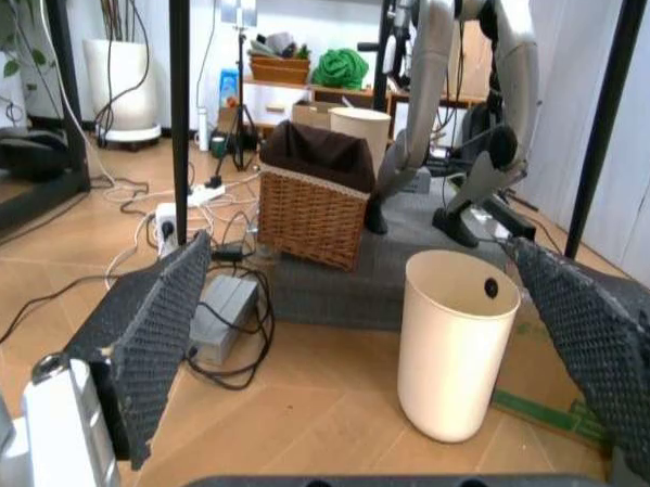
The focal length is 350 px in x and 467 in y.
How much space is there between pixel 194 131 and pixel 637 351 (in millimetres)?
2856

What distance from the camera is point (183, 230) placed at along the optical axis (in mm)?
1086

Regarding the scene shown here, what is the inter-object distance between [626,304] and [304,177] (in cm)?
89.3

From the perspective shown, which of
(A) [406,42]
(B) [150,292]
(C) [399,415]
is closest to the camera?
(B) [150,292]

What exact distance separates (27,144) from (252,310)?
135.1 centimetres

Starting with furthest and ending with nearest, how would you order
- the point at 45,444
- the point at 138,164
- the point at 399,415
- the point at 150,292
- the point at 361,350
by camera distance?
the point at 138,164, the point at 361,350, the point at 399,415, the point at 150,292, the point at 45,444

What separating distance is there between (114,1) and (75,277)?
70.02 inches

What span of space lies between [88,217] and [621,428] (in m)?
1.74

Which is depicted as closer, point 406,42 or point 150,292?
point 150,292

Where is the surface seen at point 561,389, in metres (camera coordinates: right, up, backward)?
(0.516, -0.239, -0.761)

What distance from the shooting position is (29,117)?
8.305 feet

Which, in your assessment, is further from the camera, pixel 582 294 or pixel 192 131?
pixel 192 131

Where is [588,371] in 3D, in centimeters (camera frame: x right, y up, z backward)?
(6.9, -2.5, -9.2)

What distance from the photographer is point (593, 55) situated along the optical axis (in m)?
1.65

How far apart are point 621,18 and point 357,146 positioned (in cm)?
79.1

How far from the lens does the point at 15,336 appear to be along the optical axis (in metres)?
0.88

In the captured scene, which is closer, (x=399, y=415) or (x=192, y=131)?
(x=399, y=415)

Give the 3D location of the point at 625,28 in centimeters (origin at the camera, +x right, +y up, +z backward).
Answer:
(77.3, 41.4, -89.2)

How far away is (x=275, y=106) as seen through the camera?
2.31 metres

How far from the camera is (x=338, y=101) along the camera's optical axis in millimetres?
2306

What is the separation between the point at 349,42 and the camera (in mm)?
2514

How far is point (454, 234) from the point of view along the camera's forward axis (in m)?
1.29

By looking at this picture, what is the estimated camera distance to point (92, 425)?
6.4 cm
